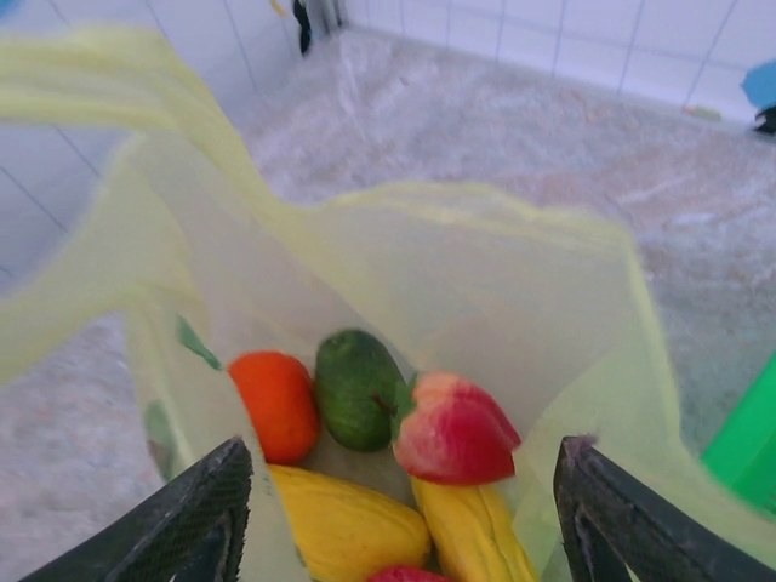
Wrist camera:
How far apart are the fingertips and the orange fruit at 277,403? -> roughly 20.7 cm
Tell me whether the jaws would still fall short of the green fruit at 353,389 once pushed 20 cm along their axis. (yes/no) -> No
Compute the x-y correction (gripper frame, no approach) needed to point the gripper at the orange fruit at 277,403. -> Move 7.4 cm to the left and 11.3 cm down.
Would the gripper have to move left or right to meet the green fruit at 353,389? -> Looks like left.
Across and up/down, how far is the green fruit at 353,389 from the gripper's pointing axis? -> To center the green fruit at 353,389 on the tool axis, the gripper moves 2.7 cm to the left and 10.3 cm down.
